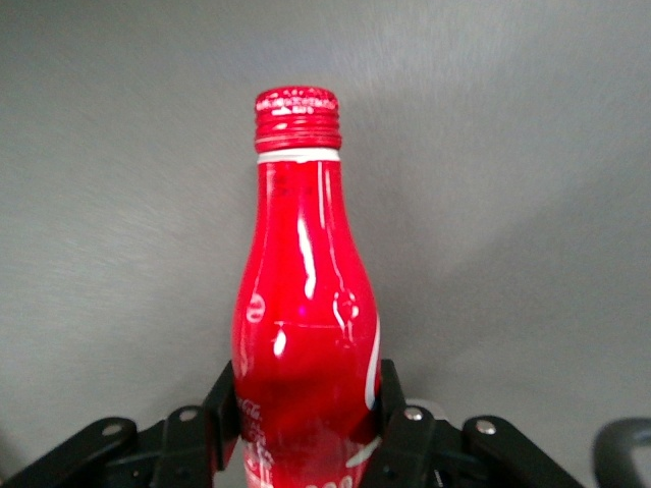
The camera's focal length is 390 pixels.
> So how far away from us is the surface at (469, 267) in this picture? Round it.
17 cm.
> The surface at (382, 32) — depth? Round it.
16 cm.
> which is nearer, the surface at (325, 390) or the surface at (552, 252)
The surface at (325, 390).
